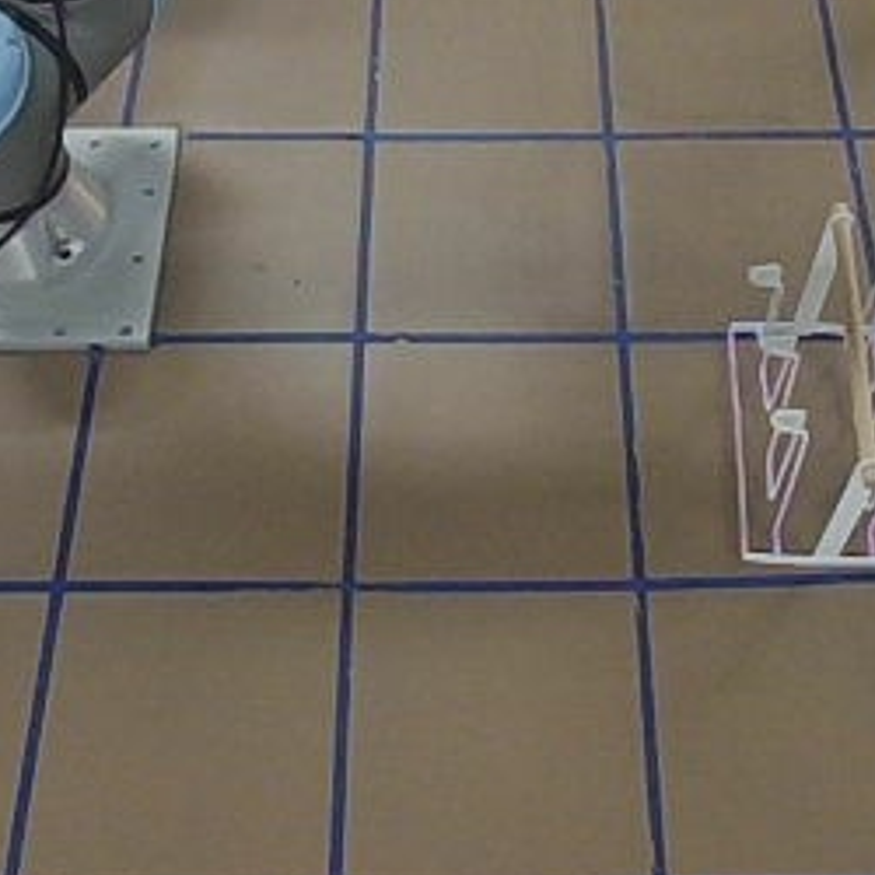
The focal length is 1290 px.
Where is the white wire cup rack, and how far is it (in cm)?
(824, 446), 111.8 cm
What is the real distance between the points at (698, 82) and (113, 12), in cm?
58.7
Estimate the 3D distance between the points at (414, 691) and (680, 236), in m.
0.505
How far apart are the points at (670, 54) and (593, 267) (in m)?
0.287
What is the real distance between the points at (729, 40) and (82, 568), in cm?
84.0
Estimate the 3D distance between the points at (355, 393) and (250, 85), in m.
0.389
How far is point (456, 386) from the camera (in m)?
1.155
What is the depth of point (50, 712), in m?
1.013
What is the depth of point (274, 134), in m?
1.300
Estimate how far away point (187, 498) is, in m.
1.105
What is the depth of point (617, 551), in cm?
107.6
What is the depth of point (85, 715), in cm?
101.0
